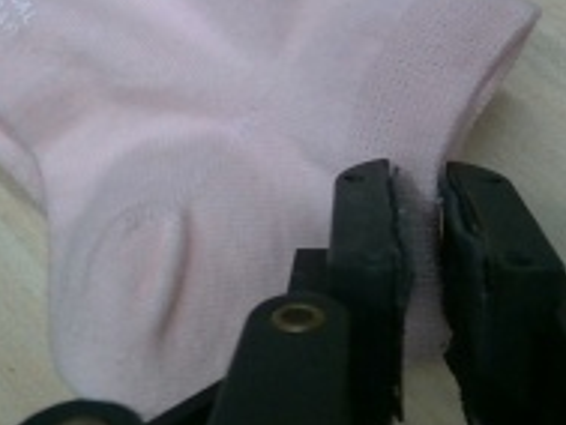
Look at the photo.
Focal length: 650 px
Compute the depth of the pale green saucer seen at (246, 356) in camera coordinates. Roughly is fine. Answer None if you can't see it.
None
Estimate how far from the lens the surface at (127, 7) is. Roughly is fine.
~11 centimetres
